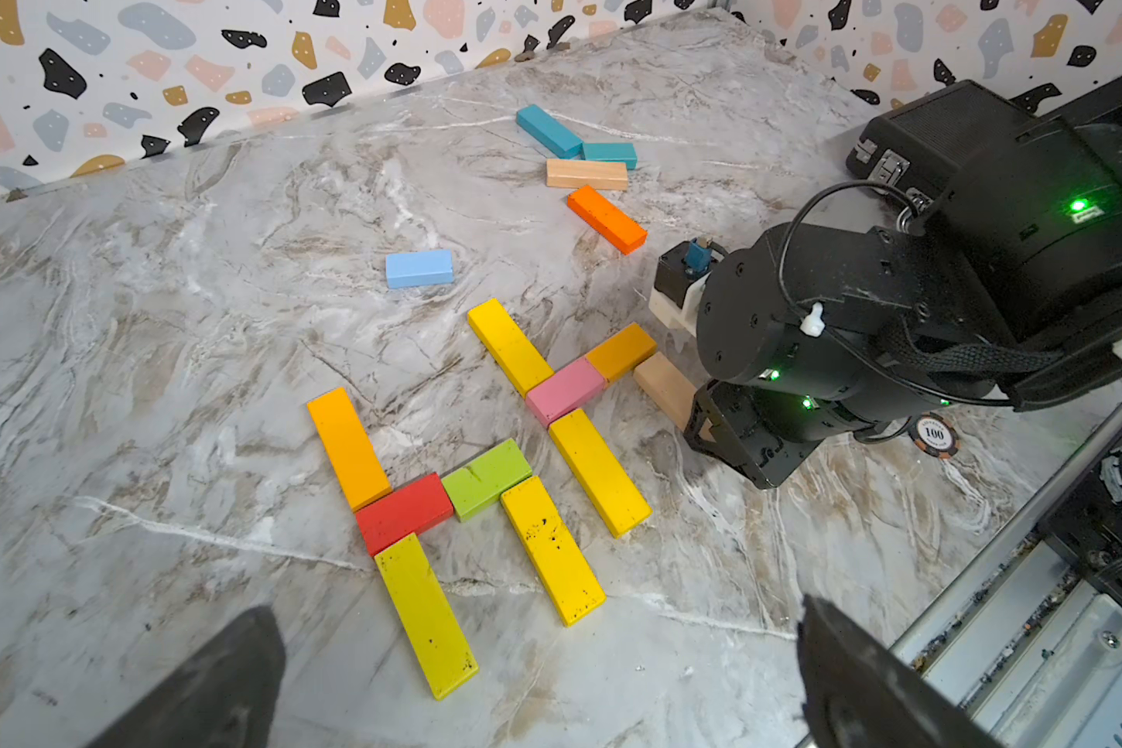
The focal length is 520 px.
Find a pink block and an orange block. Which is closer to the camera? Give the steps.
Pink block: pixel (574, 384), depth ≈ 41.4 cm
Orange block: pixel (600, 213), depth ≈ 52.9 cm
Comparison: 41.4 < 52.9
Answer: pink block
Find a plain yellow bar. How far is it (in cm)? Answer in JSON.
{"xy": [564, 572], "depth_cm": 33.8}
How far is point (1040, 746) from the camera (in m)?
0.314
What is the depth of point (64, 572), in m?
0.331
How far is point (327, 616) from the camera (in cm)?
32.6
